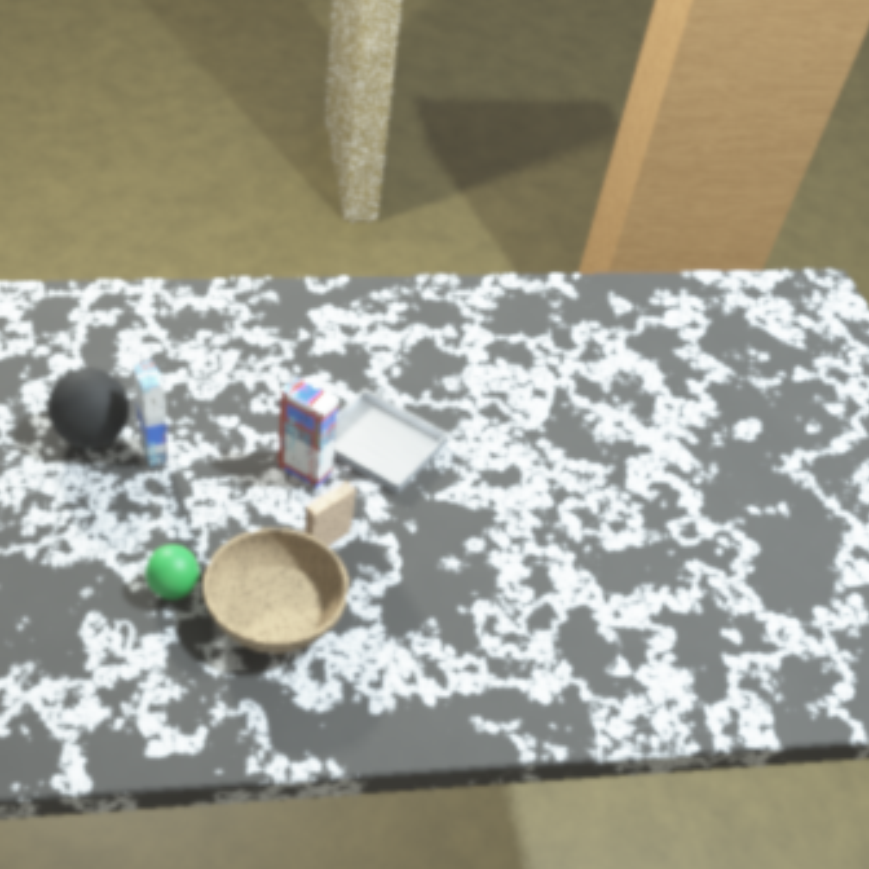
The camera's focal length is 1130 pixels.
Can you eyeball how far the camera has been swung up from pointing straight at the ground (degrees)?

46 deg

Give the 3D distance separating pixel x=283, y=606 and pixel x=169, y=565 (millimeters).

91 mm

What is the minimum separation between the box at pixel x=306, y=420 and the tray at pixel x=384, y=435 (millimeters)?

18 mm

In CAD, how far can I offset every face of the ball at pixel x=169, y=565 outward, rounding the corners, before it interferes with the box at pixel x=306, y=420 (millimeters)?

131 mm

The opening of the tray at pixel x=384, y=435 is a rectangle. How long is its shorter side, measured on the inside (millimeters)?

73 mm

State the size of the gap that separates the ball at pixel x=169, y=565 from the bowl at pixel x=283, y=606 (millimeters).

10 mm

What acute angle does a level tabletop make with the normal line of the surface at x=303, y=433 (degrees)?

0 deg

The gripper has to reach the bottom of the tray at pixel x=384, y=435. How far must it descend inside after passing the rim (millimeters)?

9 mm

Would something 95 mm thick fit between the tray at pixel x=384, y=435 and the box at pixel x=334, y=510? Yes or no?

no

